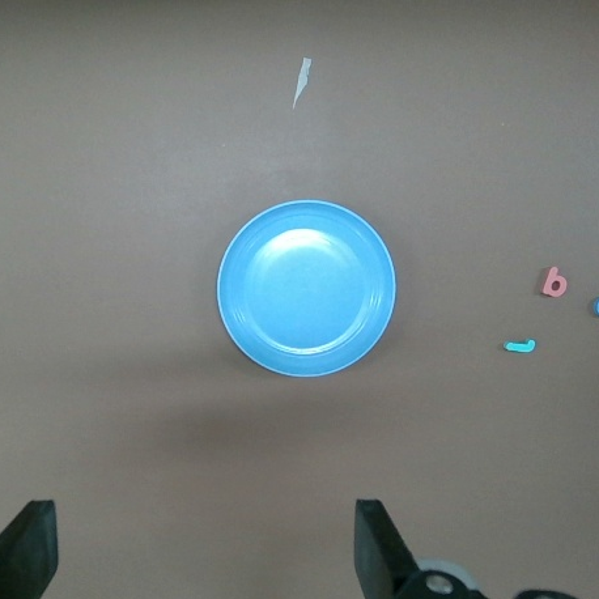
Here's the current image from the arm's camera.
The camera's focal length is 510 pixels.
1. What is the depth value of the blue plate located at (306,288)? Give it in centimetres.
Roughly 57.9 cm.
2. does the gripper need to shift left to line up with the blue plate located at (306,288)
(Y/N)
N.
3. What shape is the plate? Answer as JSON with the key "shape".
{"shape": "round"}
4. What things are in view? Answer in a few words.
Blue plate, small colored letters, pale scrap, dark gripper fingers.
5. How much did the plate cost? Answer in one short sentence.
I can't tell the plate's price from the photo.
